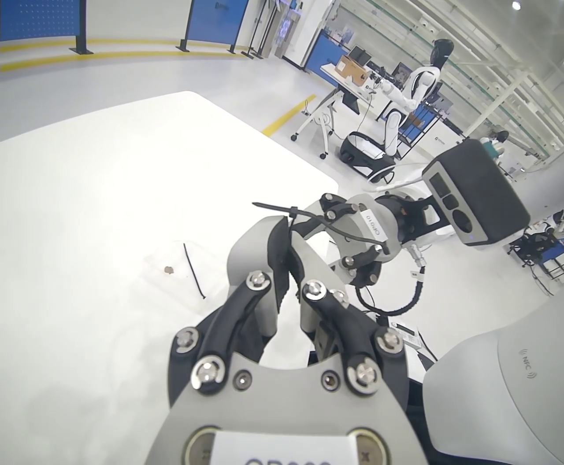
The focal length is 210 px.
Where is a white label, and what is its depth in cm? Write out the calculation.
Position in the image: (372, 223)
Opposite edges: (365, 209), (383, 241)
Apparent size = √((383 − 365)² + (241 − 209)²) = 37 px
Actual size ≈ 3.5 cm
Distance = focal length × actual size / apparent size = 210 × 3.5 / 37 = 19.9 cm
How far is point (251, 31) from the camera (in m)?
3.868
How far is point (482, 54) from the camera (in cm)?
399.6
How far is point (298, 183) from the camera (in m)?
0.629
